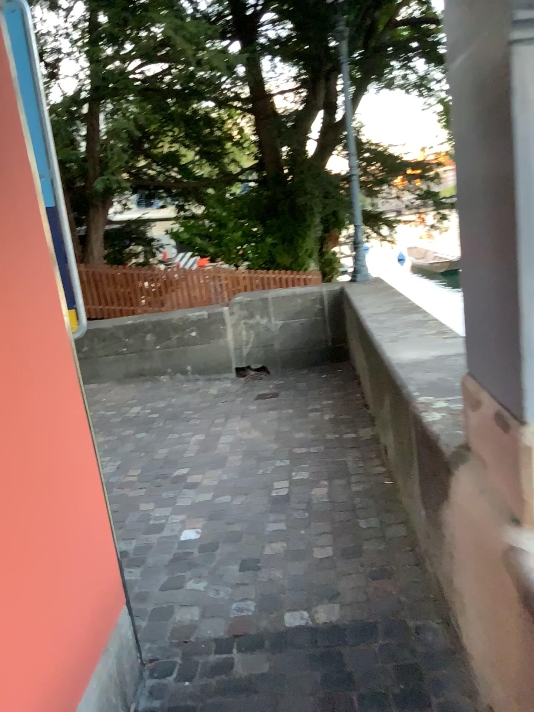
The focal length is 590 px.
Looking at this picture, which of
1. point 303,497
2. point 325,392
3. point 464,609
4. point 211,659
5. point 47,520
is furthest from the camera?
point 325,392

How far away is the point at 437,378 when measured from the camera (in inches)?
92.5

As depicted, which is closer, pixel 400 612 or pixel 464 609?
pixel 464 609

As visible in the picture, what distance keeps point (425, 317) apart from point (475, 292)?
7.66 feet

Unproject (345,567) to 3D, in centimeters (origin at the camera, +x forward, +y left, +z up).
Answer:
(236, -32, -87)

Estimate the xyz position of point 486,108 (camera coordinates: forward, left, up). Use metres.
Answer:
(1.24, -0.46, 0.50)

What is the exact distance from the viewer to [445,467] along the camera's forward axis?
5.80ft

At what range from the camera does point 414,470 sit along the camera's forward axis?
248 cm

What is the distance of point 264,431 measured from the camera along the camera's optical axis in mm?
4188

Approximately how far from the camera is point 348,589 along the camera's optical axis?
2209 mm

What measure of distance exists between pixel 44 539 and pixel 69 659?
1.03ft

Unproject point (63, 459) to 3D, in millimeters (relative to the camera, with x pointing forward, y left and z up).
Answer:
(1479, 504, -277)

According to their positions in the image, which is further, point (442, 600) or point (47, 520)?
point (442, 600)

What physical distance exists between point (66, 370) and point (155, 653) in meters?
1.05

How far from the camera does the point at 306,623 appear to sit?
206 centimetres

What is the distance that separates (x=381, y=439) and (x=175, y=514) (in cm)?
131

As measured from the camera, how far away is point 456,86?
4.81 feet

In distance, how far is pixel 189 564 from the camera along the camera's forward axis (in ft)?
8.23

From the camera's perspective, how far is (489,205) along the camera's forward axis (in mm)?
1249

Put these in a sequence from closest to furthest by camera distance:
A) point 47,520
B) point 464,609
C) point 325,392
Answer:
point 47,520
point 464,609
point 325,392

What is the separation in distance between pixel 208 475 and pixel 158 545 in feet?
2.60

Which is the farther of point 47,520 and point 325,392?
point 325,392

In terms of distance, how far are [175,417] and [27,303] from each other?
3416 millimetres
